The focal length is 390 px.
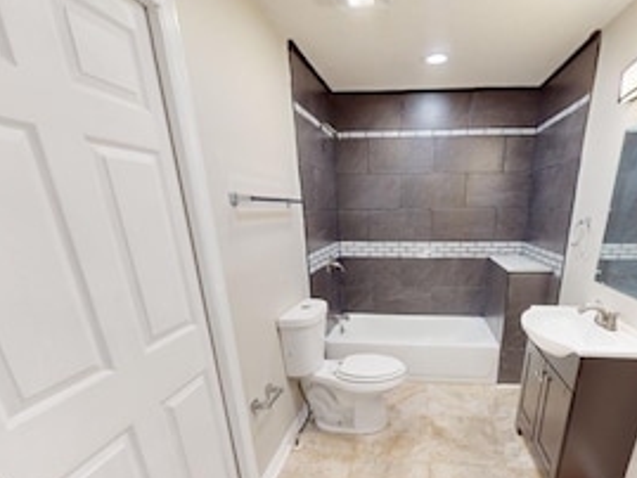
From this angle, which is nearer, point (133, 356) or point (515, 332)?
point (133, 356)

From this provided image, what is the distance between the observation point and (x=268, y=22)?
2257 mm

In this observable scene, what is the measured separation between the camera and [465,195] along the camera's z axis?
302cm

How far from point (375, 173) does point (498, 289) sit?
1326 millimetres

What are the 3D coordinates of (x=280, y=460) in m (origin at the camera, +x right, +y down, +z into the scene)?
(-0.15, 1.19, 1.93)

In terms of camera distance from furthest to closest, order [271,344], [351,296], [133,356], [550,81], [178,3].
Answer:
[351,296] → [550,81] → [271,344] → [178,3] → [133,356]

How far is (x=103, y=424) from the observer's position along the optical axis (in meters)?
1.07

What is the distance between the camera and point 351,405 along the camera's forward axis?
2.10 meters

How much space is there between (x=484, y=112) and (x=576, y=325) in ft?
6.36

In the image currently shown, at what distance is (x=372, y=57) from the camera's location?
2614 millimetres

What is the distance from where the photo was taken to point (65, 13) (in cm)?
118

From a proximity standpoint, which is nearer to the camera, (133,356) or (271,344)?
(133,356)

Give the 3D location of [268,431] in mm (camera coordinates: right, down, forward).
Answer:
(-197, 1001, 1891)

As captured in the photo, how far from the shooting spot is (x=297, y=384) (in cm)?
227

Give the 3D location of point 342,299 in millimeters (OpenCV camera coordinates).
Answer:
(300, 585, 3311)

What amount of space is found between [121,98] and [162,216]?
324 mm

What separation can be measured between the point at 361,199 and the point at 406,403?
165 cm

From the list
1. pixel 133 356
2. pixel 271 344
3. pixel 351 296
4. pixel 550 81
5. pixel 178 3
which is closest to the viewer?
pixel 133 356

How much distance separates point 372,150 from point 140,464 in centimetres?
264

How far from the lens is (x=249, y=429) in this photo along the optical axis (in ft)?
5.53

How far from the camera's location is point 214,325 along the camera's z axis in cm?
155

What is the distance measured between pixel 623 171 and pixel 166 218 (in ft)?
6.20
